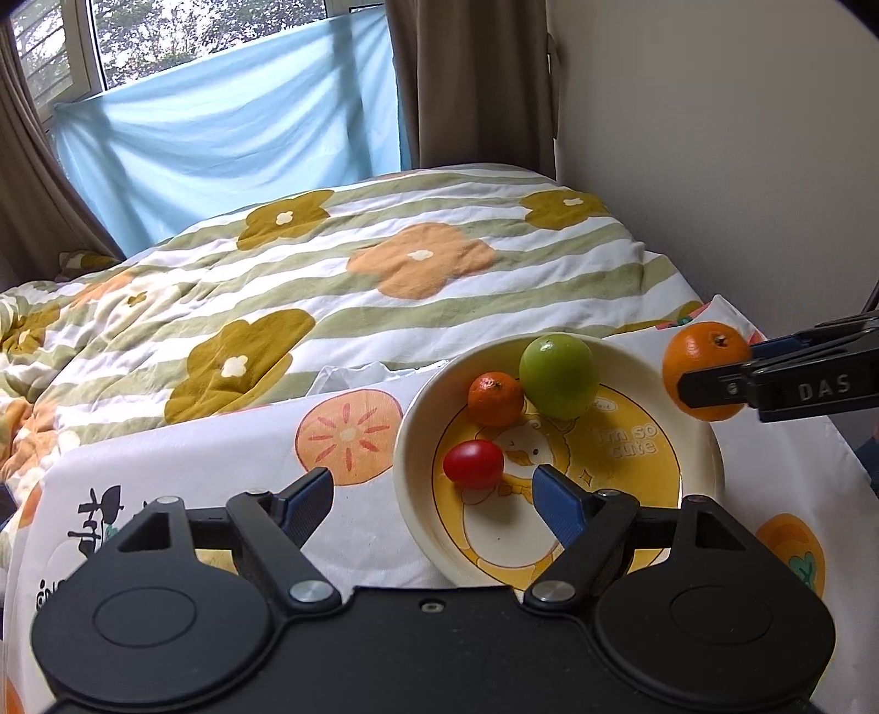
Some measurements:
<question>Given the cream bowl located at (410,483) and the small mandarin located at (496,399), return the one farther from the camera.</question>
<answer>The small mandarin.</answer>
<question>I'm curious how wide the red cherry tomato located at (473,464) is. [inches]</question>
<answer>1.4 inches.</answer>
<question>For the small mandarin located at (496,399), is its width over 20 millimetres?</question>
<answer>Yes.</answer>
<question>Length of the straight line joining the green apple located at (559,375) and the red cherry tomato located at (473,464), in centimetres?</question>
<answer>7.7 centimetres.</answer>
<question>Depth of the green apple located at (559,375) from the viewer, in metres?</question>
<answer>0.246 metres.</answer>
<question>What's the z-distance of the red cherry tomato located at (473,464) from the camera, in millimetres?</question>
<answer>229 millimetres.</answer>
